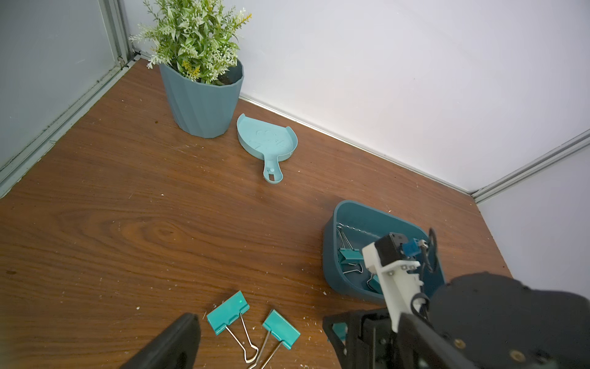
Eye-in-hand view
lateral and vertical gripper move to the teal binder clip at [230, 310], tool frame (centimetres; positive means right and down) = (-8.7, 16.7)
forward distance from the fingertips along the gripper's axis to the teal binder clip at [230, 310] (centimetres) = 12.3
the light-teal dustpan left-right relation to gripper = left
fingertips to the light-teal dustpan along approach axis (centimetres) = 42.3
